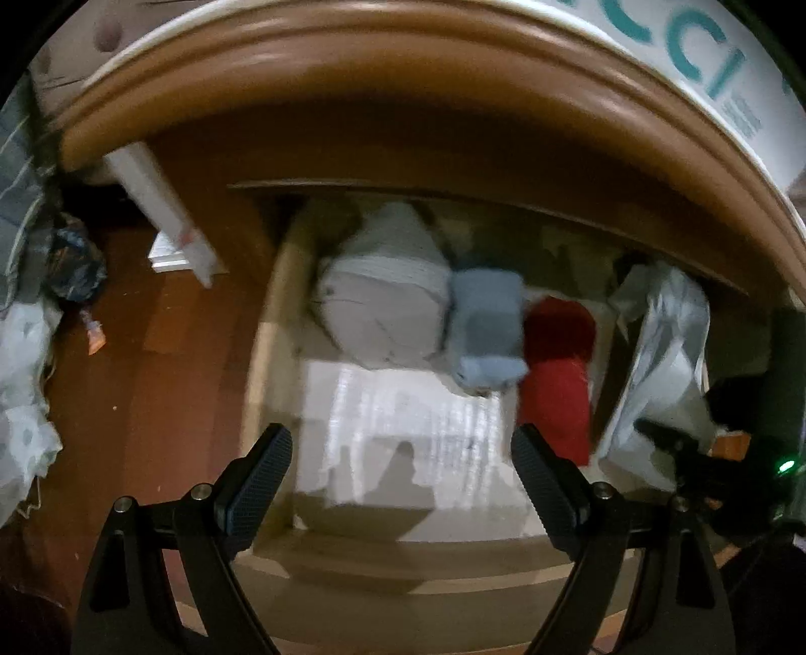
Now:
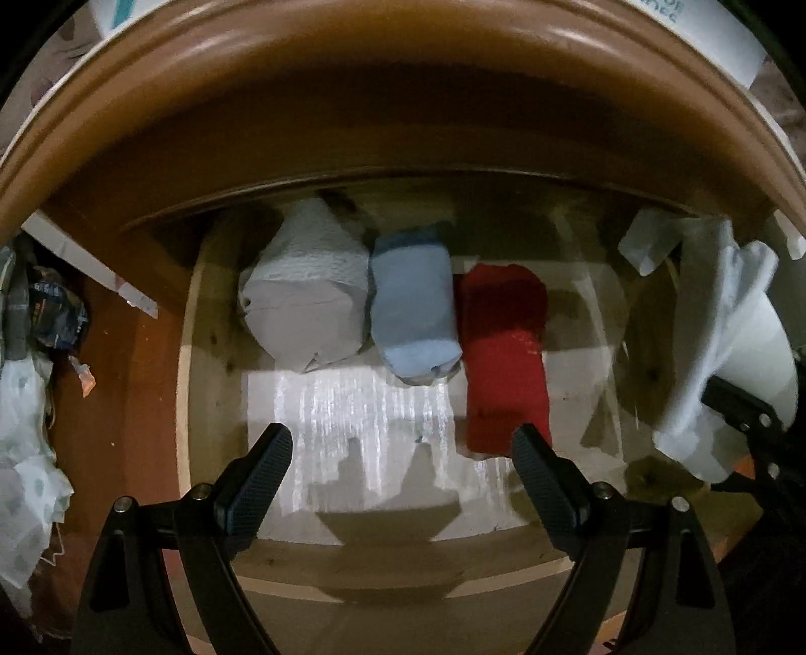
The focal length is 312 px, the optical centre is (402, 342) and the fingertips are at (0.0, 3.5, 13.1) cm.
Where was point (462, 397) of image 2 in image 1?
[512, 412]
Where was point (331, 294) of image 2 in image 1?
[415, 300]
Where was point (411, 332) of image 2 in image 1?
[484, 347]
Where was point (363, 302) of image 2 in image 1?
[442, 311]
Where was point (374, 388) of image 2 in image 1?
[436, 393]
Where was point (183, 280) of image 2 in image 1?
[268, 256]
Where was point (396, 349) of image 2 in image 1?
[469, 360]
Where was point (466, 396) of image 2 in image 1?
[516, 411]
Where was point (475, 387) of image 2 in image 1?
[525, 404]
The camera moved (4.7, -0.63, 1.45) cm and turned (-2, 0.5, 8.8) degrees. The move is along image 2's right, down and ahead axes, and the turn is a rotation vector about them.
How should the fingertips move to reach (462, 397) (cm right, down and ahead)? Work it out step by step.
Same point in image 1: (512, 412)
Lens distortion: too large to triangulate
Estimated depth ≈ 21.0 cm
Right of the camera ≈ 4.2 cm
Down from the camera ≈ 3.8 cm
From the fingertips = (right, down, depth) - fingertips = (4.2, 3.8, 21.0) - (0.0, 3.5, 13.1) = (4.2, 0.3, 7.9) cm
Would closing now pinch that exact spot? no
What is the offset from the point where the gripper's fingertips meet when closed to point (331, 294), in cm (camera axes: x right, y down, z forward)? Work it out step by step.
Same point in image 1: (415, 300)
Lens distortion: small
With the camera's turn undone = (415, 300) rotated by (2, -0.5, -8.8) degrees = (405, 288)
Shift in x = 405 - 331 = 74 px
Pixels from centre = 405 - 402 = 3 px
Depth = (focal length · move right - pixels from centre · move ahead) / shift = (312 · 4.7 - 3 · 1.45) / 74 = (1466.4 - 4.35) / 74 = 1462.05 / 74 = 19.8 cm
Right of the camera = (x - centre x) · depth / focal length = (331 - 402) · 19.8 / 312 = -4.5 cm
Down from the camera = (y - centre y) · depth / focal length = (294 - 342) · 19.8 / 312 = -3.0 cm
From the fingertips = (right, down, depth) - fingertips = (-4.5, -3.0, 19.8) - (0.0, 3.5, 13.1) = (-4.5, -6.5, 6.7) cm
Would closing now pinch that exact spot? no
